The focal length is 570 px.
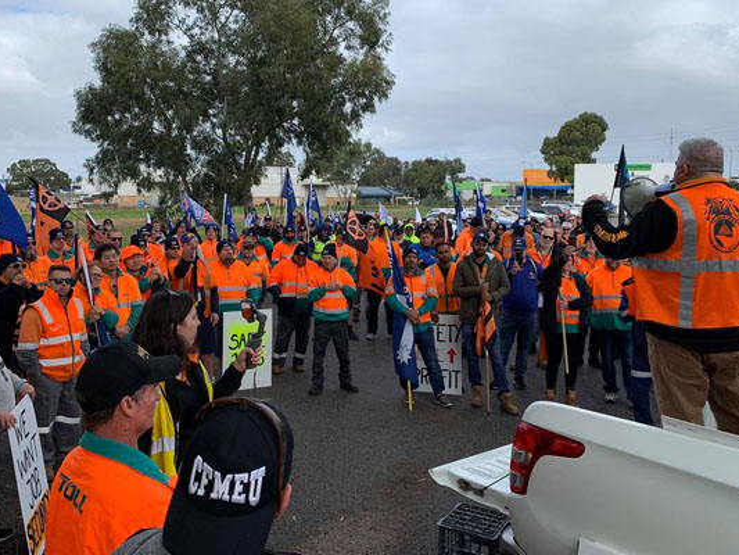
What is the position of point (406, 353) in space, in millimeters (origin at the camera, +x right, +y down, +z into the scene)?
(484, 979, 7429)

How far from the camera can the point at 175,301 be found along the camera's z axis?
10.6ft

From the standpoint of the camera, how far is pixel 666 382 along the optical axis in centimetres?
308

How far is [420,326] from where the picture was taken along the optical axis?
25.0 feet

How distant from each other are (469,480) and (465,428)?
12.4ft

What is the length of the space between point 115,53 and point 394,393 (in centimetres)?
1779

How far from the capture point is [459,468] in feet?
10.8

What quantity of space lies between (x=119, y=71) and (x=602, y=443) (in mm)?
21698

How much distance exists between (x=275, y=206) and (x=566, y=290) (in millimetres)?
64500

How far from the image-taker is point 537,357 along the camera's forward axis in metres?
9.97

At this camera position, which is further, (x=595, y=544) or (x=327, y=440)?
(x=327, y=440)

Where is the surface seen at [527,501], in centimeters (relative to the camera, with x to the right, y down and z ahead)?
(65, 93, 238)

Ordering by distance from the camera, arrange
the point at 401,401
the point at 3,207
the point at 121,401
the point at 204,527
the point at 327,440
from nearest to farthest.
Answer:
1. the point at 204,527
2. the point at 121,401
3. the point at 3,207
4. the point at 327,440
5. the point at 401,401

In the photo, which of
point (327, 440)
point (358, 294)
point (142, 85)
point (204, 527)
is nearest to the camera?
point (204, 527)

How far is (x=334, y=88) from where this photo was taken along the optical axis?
22133 mm

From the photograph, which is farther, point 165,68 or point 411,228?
point 165,68

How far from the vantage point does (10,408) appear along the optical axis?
4.05 m

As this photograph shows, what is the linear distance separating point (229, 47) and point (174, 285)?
616 inches

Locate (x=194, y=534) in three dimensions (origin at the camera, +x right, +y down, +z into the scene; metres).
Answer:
(-0.33, 0.49, 1.10)

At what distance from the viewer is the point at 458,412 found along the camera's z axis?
23.9 feet

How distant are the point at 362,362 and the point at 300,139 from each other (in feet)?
49.1

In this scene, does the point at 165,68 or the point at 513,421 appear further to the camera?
the point at 165,68

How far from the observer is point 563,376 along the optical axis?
28.7 feet
